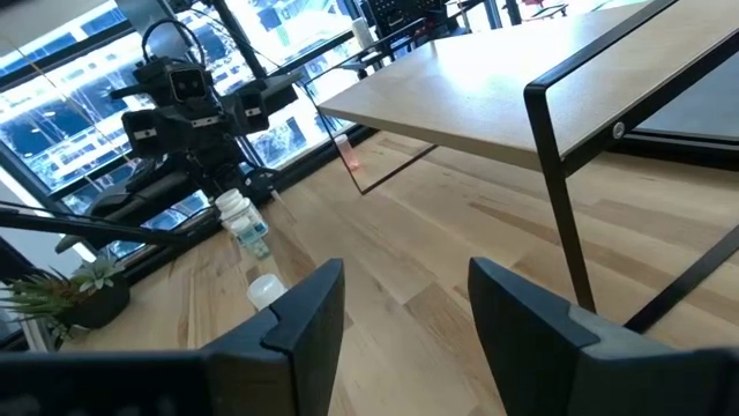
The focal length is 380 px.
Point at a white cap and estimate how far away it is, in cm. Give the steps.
Position in the image: (268, 289)
Edges: (250, 301), (279, 279)
Size in the image = sqrt((279 - 250)**2 + (301 - 279)**2) = 36 px
True size ~ 3.4 cm
Depth = focal length * true size / size in the image = 380 * 3.4 / 36 = 35.9 cm
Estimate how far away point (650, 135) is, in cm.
38.1
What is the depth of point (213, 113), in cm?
53.1
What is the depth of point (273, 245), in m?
0.56
